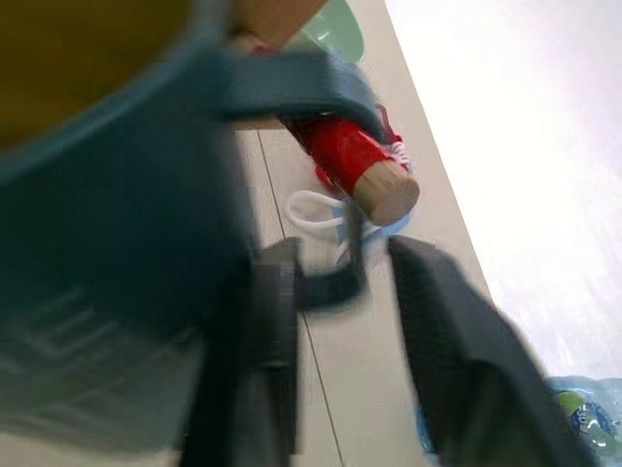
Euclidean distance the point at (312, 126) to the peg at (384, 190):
16 mm
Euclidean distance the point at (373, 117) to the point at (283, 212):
285 mm
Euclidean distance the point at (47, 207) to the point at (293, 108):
37 mm
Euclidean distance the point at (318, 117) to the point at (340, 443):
284 mm
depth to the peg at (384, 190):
64 mm
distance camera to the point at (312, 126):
65 mm
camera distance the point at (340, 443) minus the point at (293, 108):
225 mm
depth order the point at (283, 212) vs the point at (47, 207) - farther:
The point at (283, 212)
